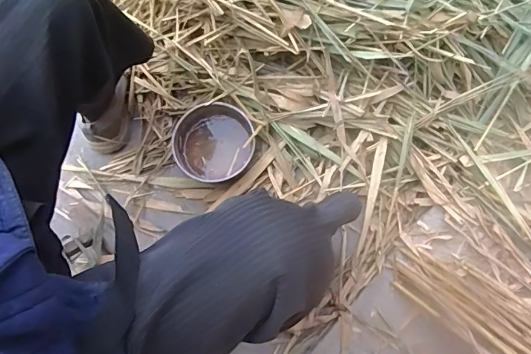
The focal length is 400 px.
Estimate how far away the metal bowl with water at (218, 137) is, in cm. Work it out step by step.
Endpoints: (170, 142), (254, 142)
Real size ≈ 17.6 cm
Size in the image = 254 - 170 = 84 px
Depth = focal length × real size / size in the image = 400 × 17.6 / 84 = 83.8 cm
